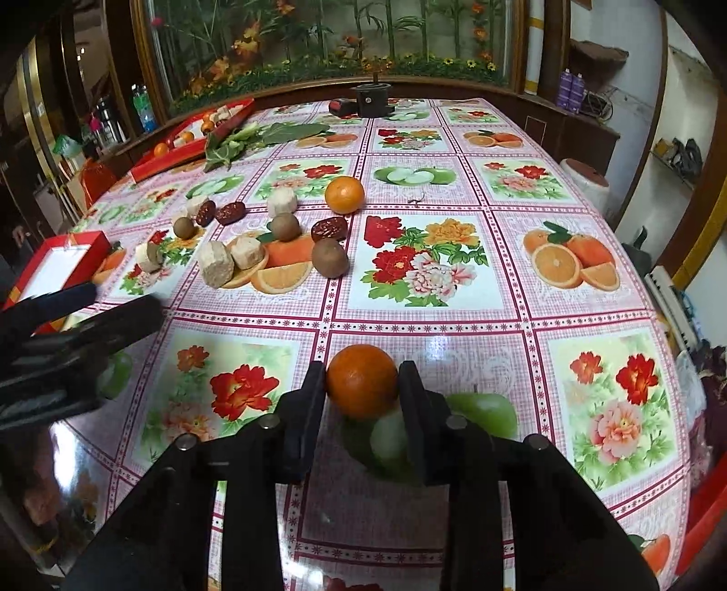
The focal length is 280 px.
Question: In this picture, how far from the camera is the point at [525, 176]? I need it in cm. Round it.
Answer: 24 cm

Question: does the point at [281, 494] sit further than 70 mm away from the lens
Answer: yes

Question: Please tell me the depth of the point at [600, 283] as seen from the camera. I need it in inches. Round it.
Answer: 6 in

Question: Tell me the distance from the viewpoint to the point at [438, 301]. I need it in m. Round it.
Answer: 0.16 m

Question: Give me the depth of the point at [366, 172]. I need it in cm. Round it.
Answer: 28 cm

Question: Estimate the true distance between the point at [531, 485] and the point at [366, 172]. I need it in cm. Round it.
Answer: 29 cm

